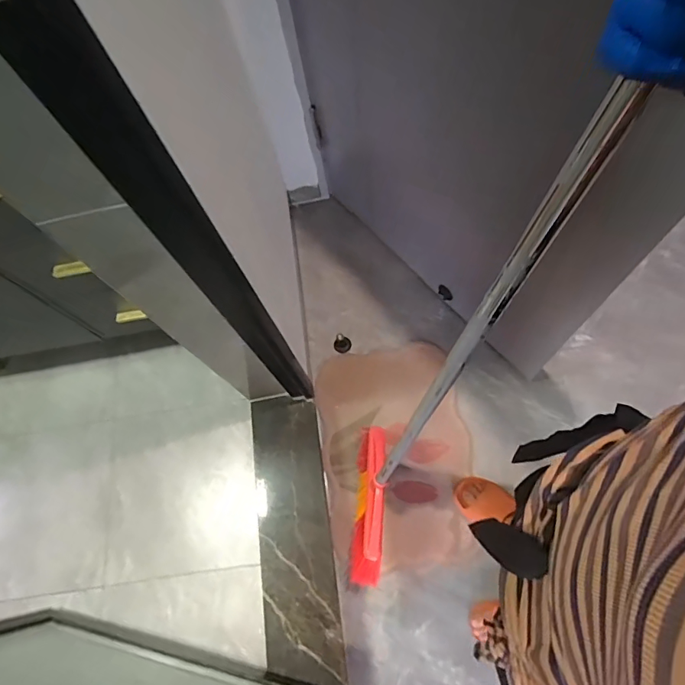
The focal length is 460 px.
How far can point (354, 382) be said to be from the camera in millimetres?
1289

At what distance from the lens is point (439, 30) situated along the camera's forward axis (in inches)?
35.75

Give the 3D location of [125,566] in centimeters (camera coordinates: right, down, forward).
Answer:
(-51.7, 53.5, 108.7)

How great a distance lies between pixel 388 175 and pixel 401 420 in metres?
0.73

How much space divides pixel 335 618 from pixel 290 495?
27.5 cm

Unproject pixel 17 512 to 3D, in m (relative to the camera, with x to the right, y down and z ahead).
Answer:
(-0.818, 0.428, 1.147)

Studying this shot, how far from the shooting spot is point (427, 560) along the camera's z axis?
1103 millimetres

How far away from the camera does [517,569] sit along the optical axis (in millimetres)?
353

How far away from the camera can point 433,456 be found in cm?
116.9

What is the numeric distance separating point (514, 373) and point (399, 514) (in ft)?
1.60

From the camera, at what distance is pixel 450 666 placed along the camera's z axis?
1013 mm

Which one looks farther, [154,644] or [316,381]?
[316,381]

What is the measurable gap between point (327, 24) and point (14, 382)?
123.9 cm

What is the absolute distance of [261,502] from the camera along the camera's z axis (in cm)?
109.3

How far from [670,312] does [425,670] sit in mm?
1136

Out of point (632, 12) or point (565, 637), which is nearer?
point (632, 12)

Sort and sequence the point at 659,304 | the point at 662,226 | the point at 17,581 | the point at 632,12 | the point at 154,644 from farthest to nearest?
the point at 659,304, the point at 17,581, the point at 154,644, the point at 662,226, the point at 632,12

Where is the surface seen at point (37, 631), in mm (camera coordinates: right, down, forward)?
(-619, 587, 924)

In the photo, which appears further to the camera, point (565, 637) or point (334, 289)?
point (334, 289)

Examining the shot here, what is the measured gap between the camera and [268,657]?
97.4 centimetres

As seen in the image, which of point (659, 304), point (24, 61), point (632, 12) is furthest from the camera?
point (659, 304)

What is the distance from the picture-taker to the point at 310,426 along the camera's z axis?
1.17m

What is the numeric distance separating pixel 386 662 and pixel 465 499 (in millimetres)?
398
